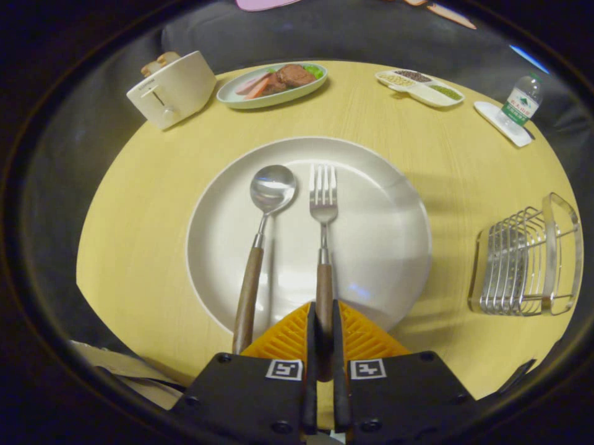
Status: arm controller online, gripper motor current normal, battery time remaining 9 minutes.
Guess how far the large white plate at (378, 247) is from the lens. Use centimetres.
It's about 15.8 cm away.
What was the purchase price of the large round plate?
The price of the plate cannot be determined from the photo.
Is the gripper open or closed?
Nearly closed, around a handle.
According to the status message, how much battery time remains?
9 minutes.
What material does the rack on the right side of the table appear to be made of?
The rack appears to be made of shiny metal wire.
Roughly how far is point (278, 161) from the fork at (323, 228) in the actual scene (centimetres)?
My estimate is 9.5 cm.
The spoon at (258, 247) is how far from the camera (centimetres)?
Close to 15.7 cm.
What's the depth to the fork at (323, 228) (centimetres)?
17.0 cm from the camera.
